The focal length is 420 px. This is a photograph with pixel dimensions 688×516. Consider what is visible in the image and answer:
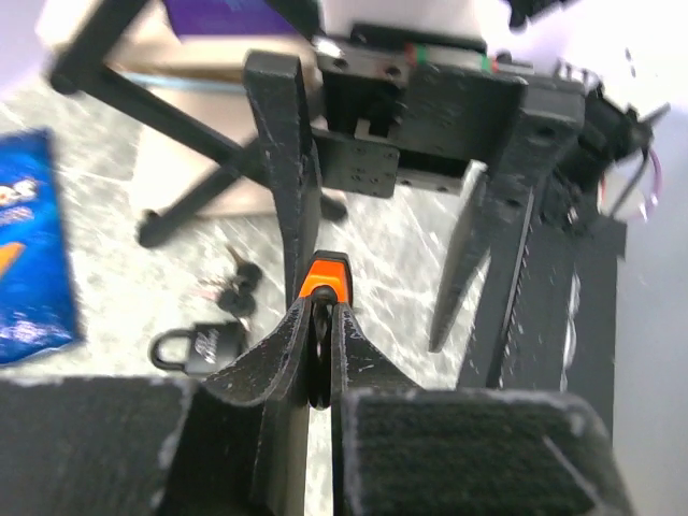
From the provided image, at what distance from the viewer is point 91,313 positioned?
436mm

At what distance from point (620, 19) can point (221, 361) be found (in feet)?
2.593

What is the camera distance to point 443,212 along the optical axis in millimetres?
547

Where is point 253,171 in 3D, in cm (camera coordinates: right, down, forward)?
(-8.8, -8.8, 41.5)

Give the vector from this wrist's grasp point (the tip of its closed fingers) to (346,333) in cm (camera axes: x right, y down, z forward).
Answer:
(0.7, 0.1, -4.1)

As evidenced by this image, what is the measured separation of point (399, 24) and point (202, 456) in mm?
157

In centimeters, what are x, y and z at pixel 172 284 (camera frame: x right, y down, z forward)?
(-18.7, 2.6, 46.2)

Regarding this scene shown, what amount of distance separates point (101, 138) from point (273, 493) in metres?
0.631

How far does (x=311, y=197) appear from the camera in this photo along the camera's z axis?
0.192 metres

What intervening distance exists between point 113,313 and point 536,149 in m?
0.434

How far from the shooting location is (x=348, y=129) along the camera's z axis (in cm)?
19.3

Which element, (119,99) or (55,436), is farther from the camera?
(119,99)

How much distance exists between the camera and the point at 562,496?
3.1 centimetres

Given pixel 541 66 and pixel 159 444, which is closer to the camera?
pixel 159 444

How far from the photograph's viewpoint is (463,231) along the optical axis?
18.0 centimetres

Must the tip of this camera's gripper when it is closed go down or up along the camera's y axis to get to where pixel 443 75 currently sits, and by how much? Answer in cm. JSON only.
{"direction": "up", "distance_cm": 8.1}

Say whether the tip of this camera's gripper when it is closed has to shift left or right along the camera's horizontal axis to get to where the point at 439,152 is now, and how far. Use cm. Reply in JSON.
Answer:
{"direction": "right", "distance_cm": 4.7}

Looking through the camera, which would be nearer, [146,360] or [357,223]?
[146,360]

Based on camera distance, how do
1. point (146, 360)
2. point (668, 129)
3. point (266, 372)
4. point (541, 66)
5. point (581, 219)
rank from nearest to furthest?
point (266, 372)
point (146, 360)
point (581, 219)
point (668, 129)
point (541, 66)

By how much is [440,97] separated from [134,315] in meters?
0.399

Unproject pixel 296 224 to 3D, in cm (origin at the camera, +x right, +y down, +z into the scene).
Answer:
(-2.0, -1.6, 18.5)

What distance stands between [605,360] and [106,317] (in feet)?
1.749

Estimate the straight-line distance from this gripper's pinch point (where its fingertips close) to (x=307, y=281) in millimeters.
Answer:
14

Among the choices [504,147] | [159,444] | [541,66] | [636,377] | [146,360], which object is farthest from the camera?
[541,66]

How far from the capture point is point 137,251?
1.572 ft

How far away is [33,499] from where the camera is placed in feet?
0.098

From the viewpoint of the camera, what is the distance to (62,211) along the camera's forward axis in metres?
0.500
